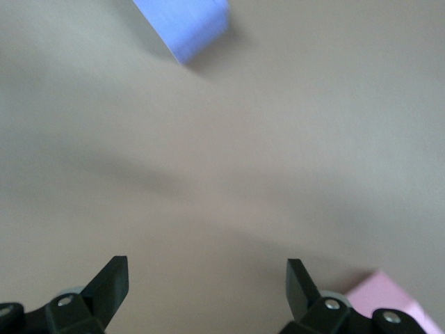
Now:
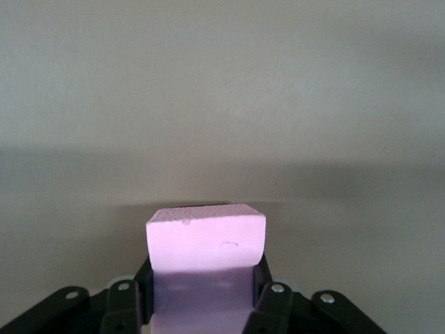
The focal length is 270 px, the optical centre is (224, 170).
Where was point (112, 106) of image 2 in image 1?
[316, 196]
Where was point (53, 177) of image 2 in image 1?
[268, 224]
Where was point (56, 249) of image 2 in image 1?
[252, 263]
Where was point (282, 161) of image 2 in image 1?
[397, 255]
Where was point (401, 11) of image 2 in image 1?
out of view
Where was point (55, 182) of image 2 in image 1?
[268, 227]
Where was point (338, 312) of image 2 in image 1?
on the gripper
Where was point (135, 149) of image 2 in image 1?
[318, 223]
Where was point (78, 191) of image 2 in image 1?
[278, 235]
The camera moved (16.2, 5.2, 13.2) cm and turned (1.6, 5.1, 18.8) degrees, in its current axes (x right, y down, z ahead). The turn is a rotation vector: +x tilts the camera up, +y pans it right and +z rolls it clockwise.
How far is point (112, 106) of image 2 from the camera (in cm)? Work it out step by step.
Match in image 1: (316, 196)
Lens distortion: small
Without the rotation = (316, 196) rotated by (-1.6, -5.1, -18.8) degrees = (295, 176)
Parallax in x = 295 − 112 = 183 px
Pixels from centre = 295 − 224 = 71 px
Depth = (focal length × move right − pixels from centre × move ahead) / parallax = (270 × 16.2 − 71 × 13.2) / 183 = (4374 − 937.2) / 183 = 3436.8 / 183 = 18.8 cm
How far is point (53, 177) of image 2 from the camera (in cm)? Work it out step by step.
Match in image 1: (268, 224)
Lens distortion: small
Without the rotation = (268, 224) rotated by (-1.6, -5.1, -18.8) degrees = (260, 218)
Parallax in x = 260 − 53 = 207 px
Pixels from centre = 260 − 224 = 36 px
Depth = (focal length × move right − pixels from centre × move ahead) / parallax = (270 × 16.2 − 36 × 13.2) / 207 = (4374 − 475.2) / 207 = 3898.8 / 207 = 18.8 cm
